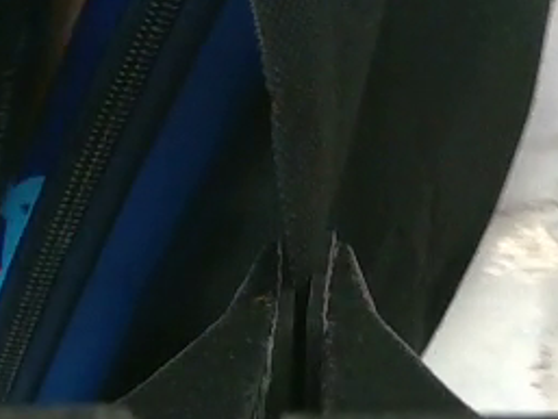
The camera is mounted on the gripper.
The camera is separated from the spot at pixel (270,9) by 5 in.
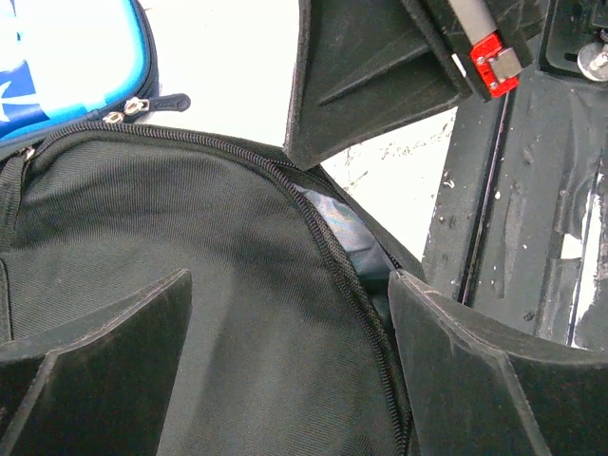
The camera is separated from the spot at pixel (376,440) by 7 in.
